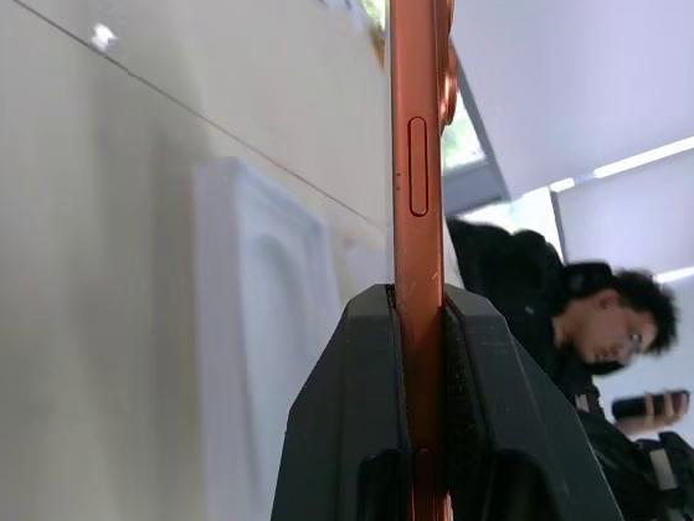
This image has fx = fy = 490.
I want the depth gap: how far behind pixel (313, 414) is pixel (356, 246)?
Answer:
about 32 centimetres
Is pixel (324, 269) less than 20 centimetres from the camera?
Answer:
no
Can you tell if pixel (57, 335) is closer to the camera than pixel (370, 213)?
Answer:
yes
